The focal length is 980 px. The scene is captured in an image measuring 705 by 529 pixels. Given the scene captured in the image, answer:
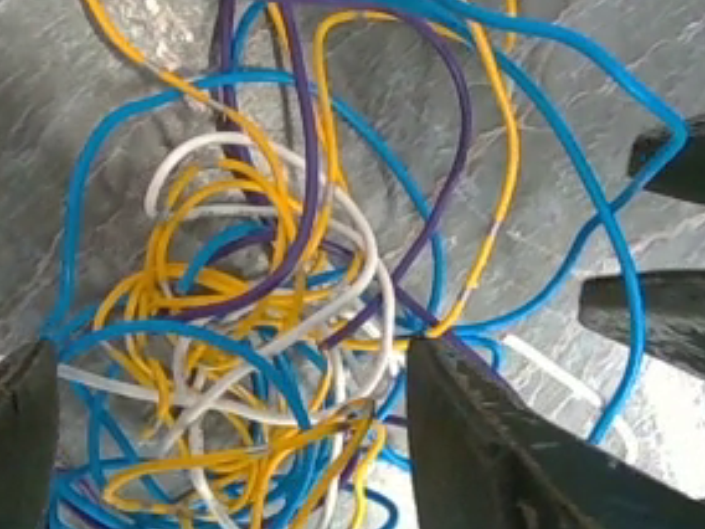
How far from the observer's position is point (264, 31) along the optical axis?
173 millimetres

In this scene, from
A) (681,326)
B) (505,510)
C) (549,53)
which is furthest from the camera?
(549,53)

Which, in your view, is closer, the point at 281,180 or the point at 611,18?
the point at 281,180

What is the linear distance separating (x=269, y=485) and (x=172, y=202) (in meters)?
0.053

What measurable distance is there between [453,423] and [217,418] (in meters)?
0.070

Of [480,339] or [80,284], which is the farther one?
[480,339]

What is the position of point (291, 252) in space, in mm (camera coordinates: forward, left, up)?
(165, 11, 2)

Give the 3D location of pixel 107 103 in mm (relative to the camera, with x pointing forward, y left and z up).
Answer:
(165, 42, 28)

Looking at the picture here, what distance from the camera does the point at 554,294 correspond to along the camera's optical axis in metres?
0.216

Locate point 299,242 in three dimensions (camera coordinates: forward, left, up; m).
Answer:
(0.165, 0.009, 0.004)

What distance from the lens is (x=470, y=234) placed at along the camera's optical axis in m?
0.203

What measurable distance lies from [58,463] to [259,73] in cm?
8.0

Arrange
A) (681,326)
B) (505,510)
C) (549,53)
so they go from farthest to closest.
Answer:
1. (549,53)
2. (681,326)
3. (505,510)

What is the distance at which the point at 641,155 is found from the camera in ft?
0.585

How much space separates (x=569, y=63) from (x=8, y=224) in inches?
4.54

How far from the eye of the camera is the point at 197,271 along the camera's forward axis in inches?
6.65

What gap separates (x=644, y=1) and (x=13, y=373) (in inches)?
5.81

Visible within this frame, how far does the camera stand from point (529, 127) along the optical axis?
20.2cm

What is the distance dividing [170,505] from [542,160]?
0.334 feet

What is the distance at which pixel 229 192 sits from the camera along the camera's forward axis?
174mm

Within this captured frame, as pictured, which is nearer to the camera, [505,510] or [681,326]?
[505,510]

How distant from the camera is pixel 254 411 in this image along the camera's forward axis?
0.548 feet

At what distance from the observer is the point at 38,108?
0.524 ft
